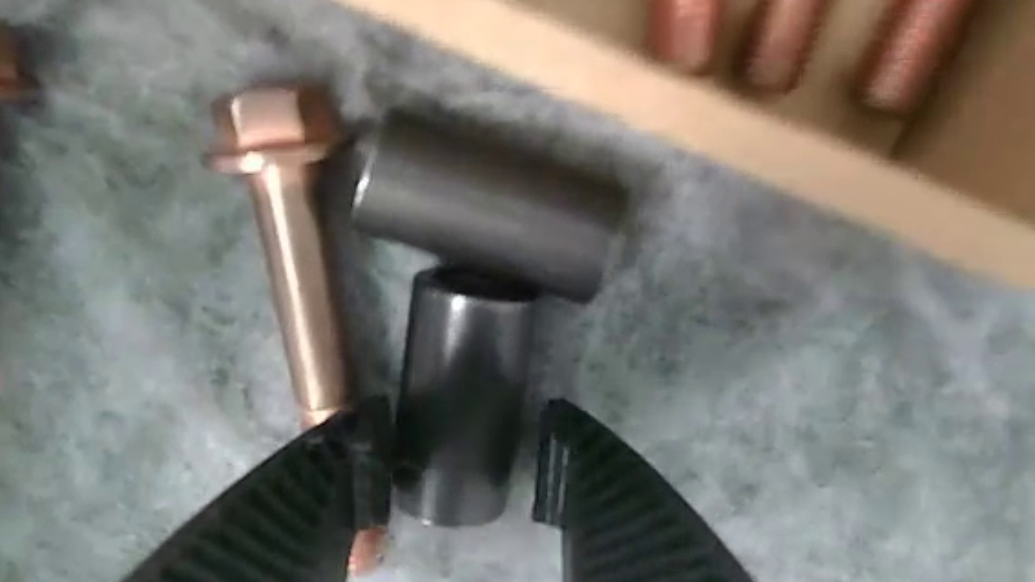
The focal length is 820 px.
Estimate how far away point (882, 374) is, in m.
0.120
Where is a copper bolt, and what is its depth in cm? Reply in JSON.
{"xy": [296, 259], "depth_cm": 11.2}
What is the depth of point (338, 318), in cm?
11.7
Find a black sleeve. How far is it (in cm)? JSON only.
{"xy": [464, 385], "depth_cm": 10.9}
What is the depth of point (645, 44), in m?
0.111
